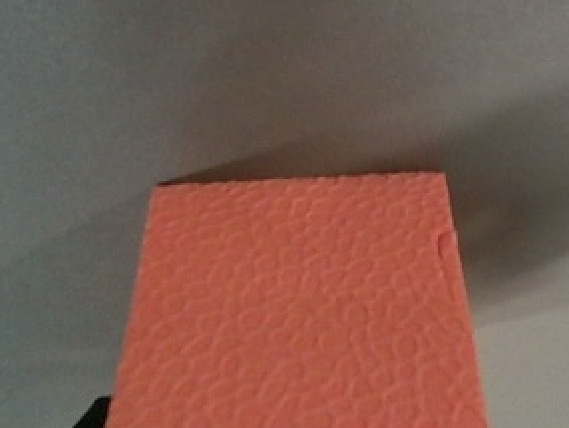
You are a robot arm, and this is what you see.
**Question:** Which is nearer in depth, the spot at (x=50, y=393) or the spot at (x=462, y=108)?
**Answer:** The spot at (x=462, y=108).

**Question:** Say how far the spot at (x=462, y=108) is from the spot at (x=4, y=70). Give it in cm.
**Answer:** 8.4 cm.

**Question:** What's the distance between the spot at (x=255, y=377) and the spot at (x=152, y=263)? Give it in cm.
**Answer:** 3.2 cm.

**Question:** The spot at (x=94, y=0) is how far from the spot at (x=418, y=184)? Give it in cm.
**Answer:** 7.0 cm.

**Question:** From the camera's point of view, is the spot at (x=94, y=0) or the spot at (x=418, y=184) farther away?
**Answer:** The spot at (x=418, y=184).

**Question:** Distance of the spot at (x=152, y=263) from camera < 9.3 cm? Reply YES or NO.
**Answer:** NO.

